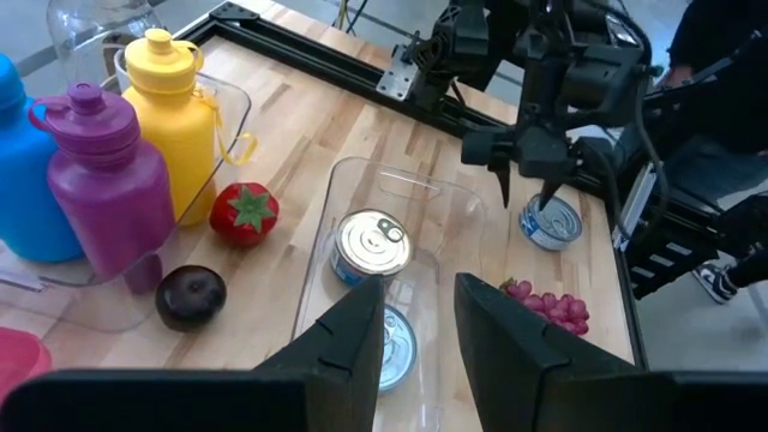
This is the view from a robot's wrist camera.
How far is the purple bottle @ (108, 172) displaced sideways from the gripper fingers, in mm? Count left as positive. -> +199
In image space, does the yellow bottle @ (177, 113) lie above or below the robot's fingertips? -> above
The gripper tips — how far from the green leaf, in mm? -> 314
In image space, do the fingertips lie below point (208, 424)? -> no
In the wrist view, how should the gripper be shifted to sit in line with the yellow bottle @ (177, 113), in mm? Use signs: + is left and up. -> (+183, +30)
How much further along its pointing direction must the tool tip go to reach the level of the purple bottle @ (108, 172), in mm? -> 158
